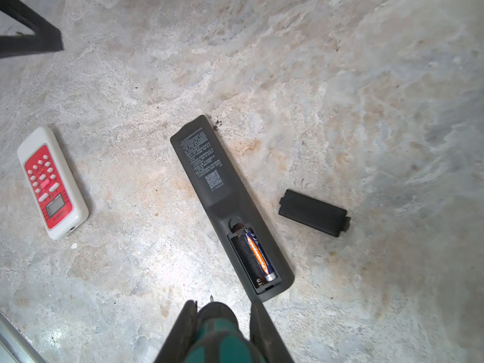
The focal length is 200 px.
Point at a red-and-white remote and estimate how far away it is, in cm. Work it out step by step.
Position in the image: (64, 210)
Opposite edges: (29, 135), (72, 230)
Size in the image = sqrt((72 - 29)^2 + (230 - 135)^2) = 104 px
Actual size ≈ 13.5 cm
Distance from the camera = focal length * actual size / size in the image = 200 * 13.5 / 104 = 26.0 cm
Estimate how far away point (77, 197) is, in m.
0.240
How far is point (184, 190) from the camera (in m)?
0.220
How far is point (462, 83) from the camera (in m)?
0.167
